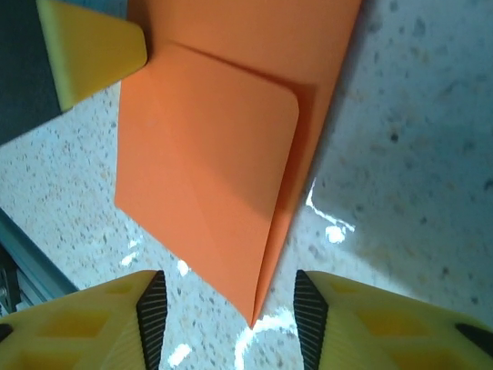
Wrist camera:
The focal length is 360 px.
- The orange paper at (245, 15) within 5.6 in of the fingers' ends? Return a boolean.
- true
